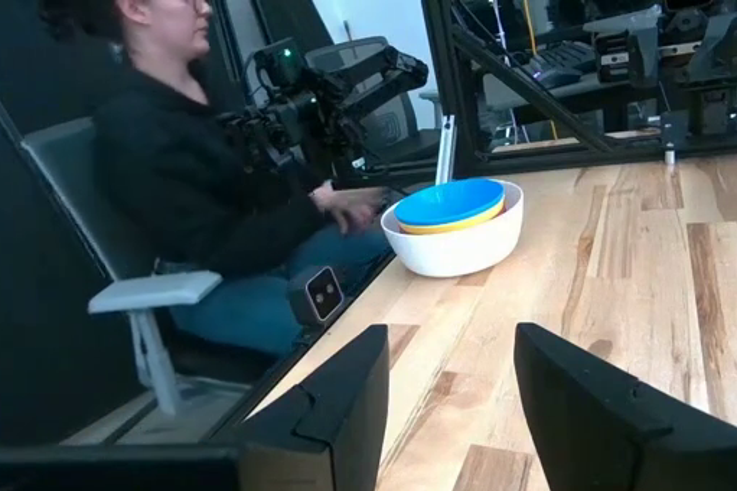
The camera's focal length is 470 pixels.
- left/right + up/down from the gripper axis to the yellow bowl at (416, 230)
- The in-plane displacement from the gripper axis to the yellow bowl at (416, 230) amounts to 0.9 centimetres to the left and 8.4 centimetres down.
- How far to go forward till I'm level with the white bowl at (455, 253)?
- Measured along the approach axis, the fingertips are short of the white bowl at (455, 253) by 35.9 centimetres.
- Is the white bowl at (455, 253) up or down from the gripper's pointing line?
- For pointing at the white bowl at (455, 253), the required vertical shift in gripper coordinates is down.
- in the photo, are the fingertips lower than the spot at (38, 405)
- No.
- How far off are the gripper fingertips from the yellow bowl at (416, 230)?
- From the fingertips, the distance to the yellow bowl at (416, 230) comes to 37.8 centimetres.
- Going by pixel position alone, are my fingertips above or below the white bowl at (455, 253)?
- The fingertips appear below the white bowl at (455, 253) in the frame.
